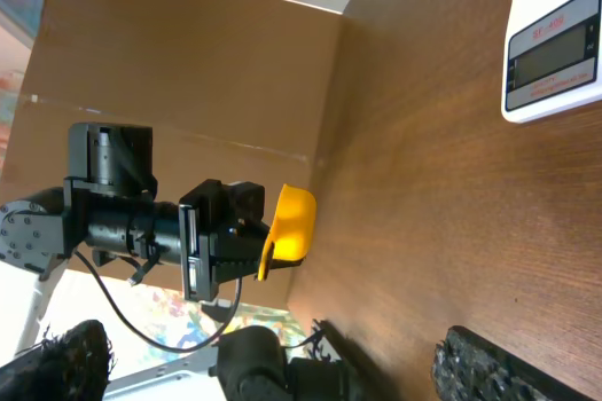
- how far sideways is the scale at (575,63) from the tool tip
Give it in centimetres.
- For the scale at (575,63): 17.3 cm right.
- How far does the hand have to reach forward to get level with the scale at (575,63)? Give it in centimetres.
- The scale at (575,63): 16.1 cm.
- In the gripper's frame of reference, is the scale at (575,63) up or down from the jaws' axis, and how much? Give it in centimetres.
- Go 5.7 cm up.
